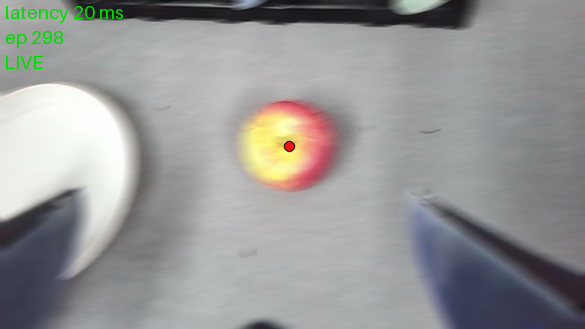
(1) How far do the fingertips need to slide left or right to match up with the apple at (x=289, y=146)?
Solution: right 2.6 centimetres
